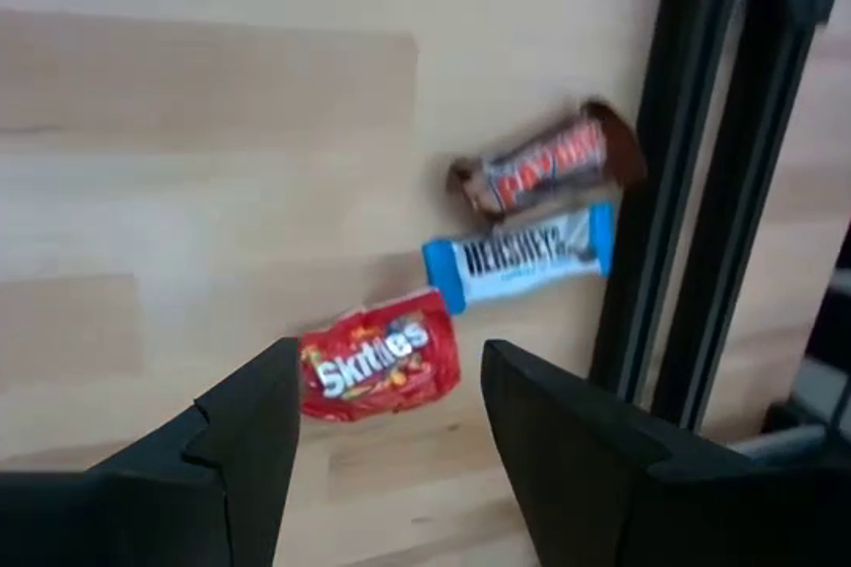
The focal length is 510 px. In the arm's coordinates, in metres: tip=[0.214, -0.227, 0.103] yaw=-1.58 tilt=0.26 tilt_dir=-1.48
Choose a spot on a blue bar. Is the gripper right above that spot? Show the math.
Blue bar: at (519, 254)
Where the gripper would land: (316, 238)
Error right in the picture: about 0.091 m
Error up in the picture: about -0.011 m
Picture right, in the arm's axes = (cos(yaw), sin(yaw)) = (cos(-1.58), sin(-1.58)) = (-0.009, -1.000)
Picture up, in the arm's axes = (-sin(yaw), cos(yaw)) = (1.000, -0.009)
Move = error right * picture right + error up * picture up = 0.091 * (-0.009, -1.000) + (-0.011) * (1.000, -0.009) = (-0.012, -0.091) m
Goal = tip + move = (0.214, -0.227) + (-0.012, -0.091) = (0.202, -0.318) m
Length of the move = sqrt((-0.012)^2 + (-0.091)^2) = 0.092 m
Lined up (within 0.02 m)? 0.092 >= 0.02, so no
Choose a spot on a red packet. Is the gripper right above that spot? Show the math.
Red packet: at (377, 363)
Where the gripper would land: (316, 238)
Error right in the picture: about 0.022 m
Error up in the picture: about -0.052 m
Picture right, in the arm's axes = (cos(yaw), sin(yaw)) = (cos(-1.58), sin(-1.58)) = (-0.009, -1.000)
Picture up, in the arm's axes = (-sin(yaw), cos(yaw)) = (1.000, -0.009)
Move = error right * picture right + error up * picture up = 0.022 * (-0.009, -1.000) + (-0.052) * (1.000, -0.009) = (-0.052, -0.022) m
Goal = tip + move = (0.214, -0.227) + (-0.052, -0.022) = (0.162, -0.249) m
Length of the move = sqrt((-0.052)^2 + (-0.022)^2) = 0.056 m
Lined up (within 0.02 m)? 0.056 >= 0.02, so no
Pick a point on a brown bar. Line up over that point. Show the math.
Brown bar: at (546, 158)
Where the gripper would land: (316, 238)
Error right in the picture: about 0.096 m
Error up in the picture: about 0.032 m
Picture right, in the arm's axes = (cos(yaw), sin(yaw)) = (cos(-1.58), sin(-1.58)) = (-0.009, -1.000)
Picture up, in the arm's axes = (-sin(yaw), cos(yaw)) = (1.000, -0.009)
Move = error right * picture right + error up * picture up = 0.096 * (-0.009, -1.000) + 0.032 * (1.000, -0.009) = (0.031, -0.096) m
Goal = tip + move = (0.214, -0.227) + (0.031, -0.096) = (0.245, -0.323) m
Length of the move = sqrt(0.031^2 + (-0.096)^2) = 0.101 m
Lined up before moving (within 0.02 m)? 0.101 >= 0.02, so no
